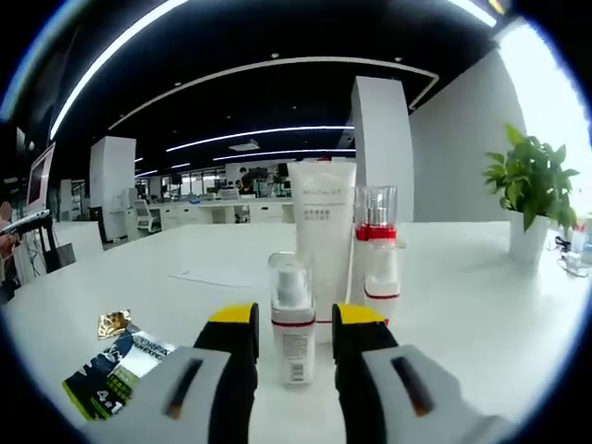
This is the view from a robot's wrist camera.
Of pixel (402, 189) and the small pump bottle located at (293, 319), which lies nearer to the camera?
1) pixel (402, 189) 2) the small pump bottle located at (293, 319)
2
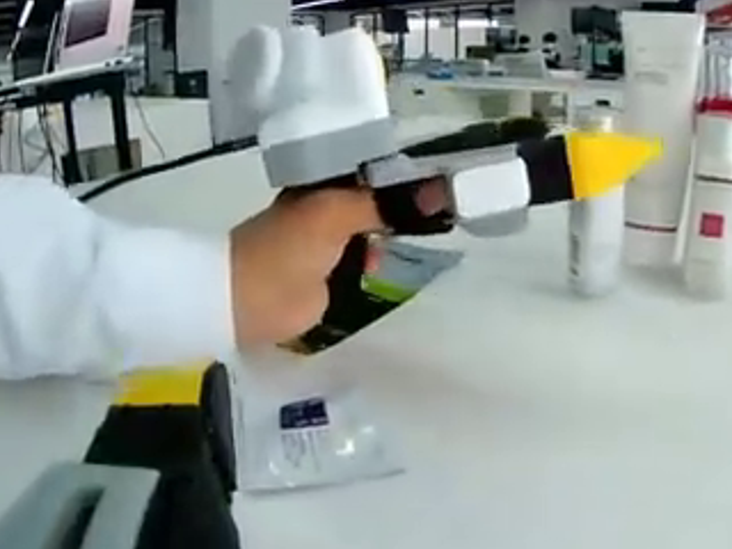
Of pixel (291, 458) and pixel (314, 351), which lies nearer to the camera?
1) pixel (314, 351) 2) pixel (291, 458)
2
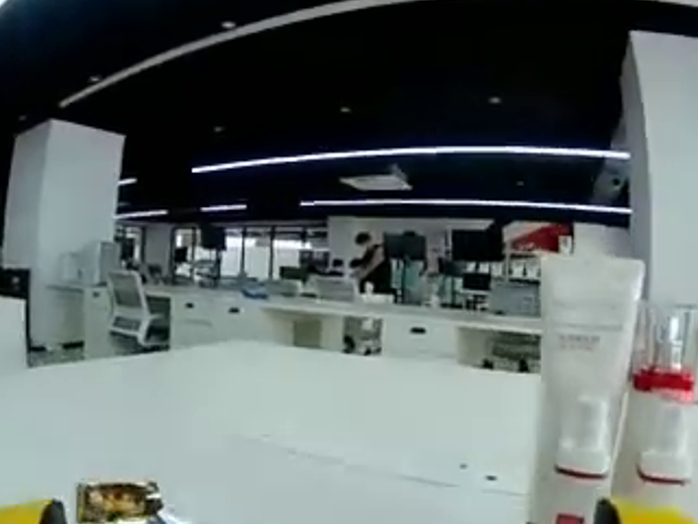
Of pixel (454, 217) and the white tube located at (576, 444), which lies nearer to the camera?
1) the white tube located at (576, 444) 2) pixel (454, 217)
1
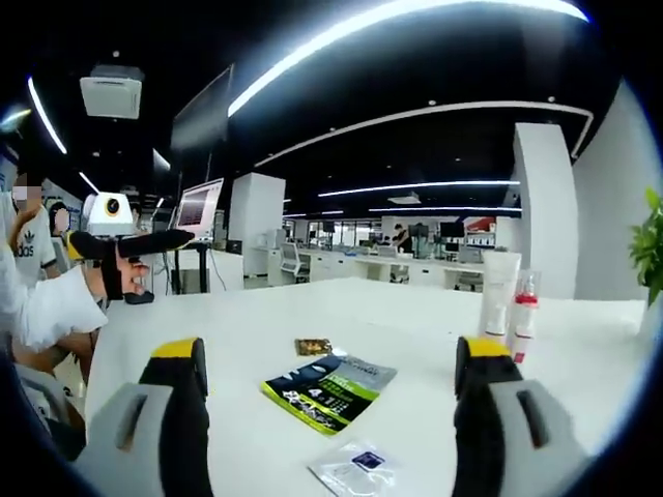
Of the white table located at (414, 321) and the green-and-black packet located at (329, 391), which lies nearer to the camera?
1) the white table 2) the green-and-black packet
2
